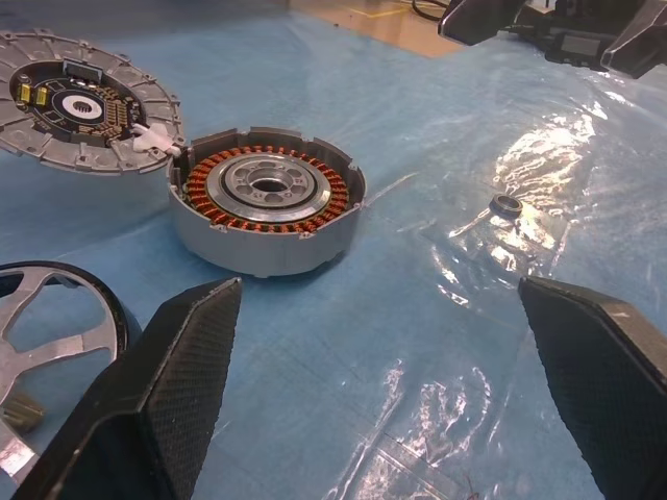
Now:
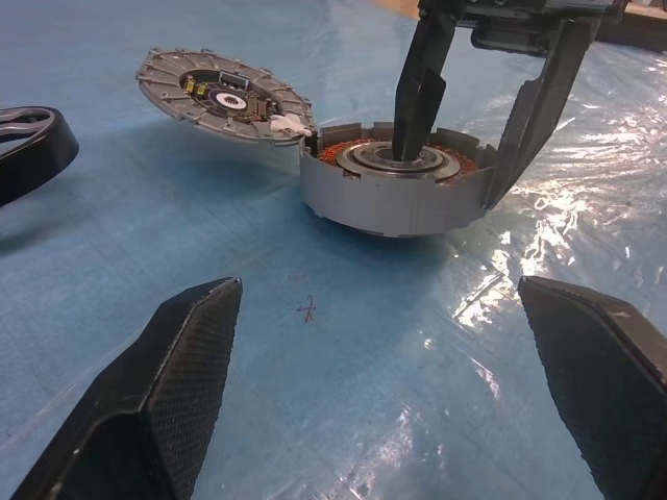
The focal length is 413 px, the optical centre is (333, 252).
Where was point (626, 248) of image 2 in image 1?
out of view
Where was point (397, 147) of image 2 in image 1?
moved
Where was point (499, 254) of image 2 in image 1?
hidden
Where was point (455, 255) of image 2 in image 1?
hidden
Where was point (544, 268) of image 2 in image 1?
hidden
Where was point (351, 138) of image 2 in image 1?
moved
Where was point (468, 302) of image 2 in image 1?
hidden
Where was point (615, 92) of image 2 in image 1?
[611, 114]
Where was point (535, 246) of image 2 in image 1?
hidden
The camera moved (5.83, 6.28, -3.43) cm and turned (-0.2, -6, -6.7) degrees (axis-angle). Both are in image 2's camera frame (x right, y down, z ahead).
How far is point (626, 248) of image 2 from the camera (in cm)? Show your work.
In image 1: out of view, so can't triangulate
Depth by eye: about 22.9 cm
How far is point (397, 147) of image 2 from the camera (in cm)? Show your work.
In image 1: it moved, so can't triangulate
Depth by eye: about 19.5 cm
